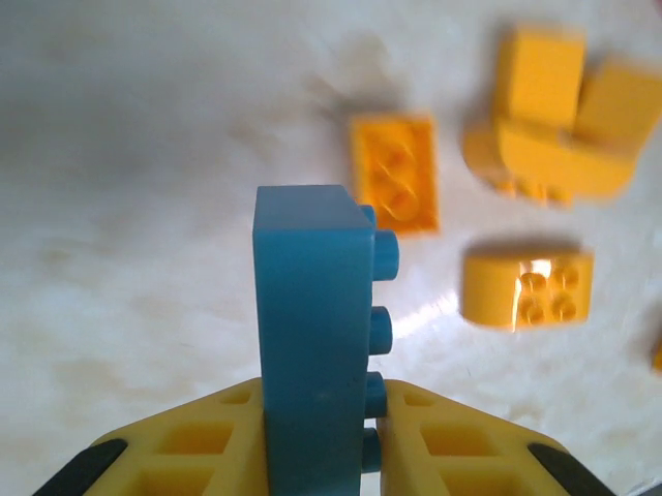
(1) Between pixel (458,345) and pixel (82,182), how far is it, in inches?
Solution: 7.4 inches
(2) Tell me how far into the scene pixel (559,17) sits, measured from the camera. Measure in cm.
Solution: 18.1 centimetres
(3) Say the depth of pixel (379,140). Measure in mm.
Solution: 160 millimetres
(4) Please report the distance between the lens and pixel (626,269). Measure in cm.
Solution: 21.0 centimetres
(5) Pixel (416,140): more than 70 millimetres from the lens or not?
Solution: yes
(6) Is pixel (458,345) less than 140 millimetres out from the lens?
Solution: no
